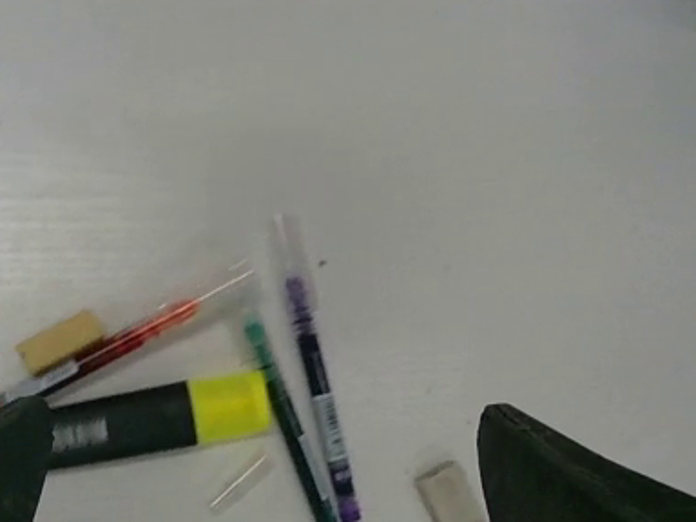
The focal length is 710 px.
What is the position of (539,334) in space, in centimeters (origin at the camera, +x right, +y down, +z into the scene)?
(9.5, 3.7, 36.1)

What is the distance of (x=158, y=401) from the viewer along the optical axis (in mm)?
278

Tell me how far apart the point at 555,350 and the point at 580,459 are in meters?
0.262

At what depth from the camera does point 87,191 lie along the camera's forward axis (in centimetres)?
30.1

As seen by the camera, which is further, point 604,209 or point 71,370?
point 604,209

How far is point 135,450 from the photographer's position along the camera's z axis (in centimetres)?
27.2

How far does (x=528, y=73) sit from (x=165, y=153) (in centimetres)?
19.8

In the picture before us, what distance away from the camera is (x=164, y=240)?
1.008ft

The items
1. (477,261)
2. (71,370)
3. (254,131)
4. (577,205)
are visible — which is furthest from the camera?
(577,205)

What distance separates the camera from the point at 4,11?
1.004ft

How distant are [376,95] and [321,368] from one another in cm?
13.9

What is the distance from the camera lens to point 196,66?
331mm

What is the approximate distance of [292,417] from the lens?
302 mm

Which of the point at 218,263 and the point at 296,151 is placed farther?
the point at 296,151

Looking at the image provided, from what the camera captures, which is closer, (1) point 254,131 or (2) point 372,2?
(1) point 254,131

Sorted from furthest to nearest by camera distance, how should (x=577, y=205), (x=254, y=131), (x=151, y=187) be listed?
(x=577, y=205), (x=254, y=131), (x=151, y=187)

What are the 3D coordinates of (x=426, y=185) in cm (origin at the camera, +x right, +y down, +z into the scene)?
(3.8, -3.6, 35.8)

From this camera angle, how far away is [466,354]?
0.345 m

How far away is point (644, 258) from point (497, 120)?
4.26 inches

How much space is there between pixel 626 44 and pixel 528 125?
3.37 inches

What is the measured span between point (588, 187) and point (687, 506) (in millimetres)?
318

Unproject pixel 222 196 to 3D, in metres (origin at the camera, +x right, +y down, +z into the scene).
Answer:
(-0.057, -0.029, 0.321)

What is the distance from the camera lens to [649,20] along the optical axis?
0.429 m
